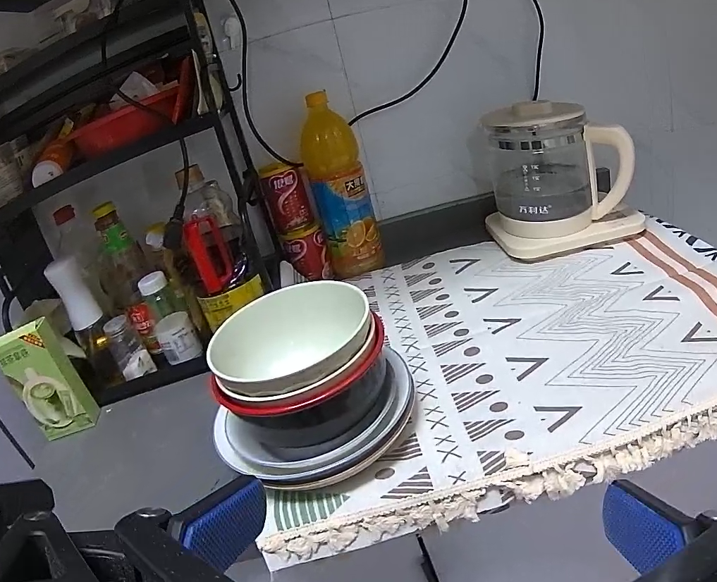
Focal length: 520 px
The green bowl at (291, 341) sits 51.5 centimeters from the camera.
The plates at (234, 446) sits 45.8 centimeters from the camera.
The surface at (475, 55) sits 74.3 centimeters from the camera.
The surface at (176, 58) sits 64.5 centimeters from the camera.
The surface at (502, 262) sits 71.4 centimeters from the camera.
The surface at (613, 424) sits 41.4 centimeters from the camera.
